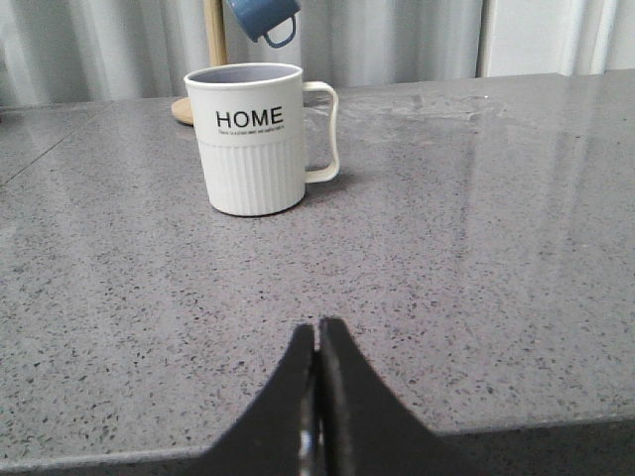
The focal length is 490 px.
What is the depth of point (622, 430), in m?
0.195
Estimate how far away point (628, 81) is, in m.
0.706
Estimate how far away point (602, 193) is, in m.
0.375
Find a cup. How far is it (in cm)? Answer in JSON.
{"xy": [253, 139], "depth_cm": 33.2}
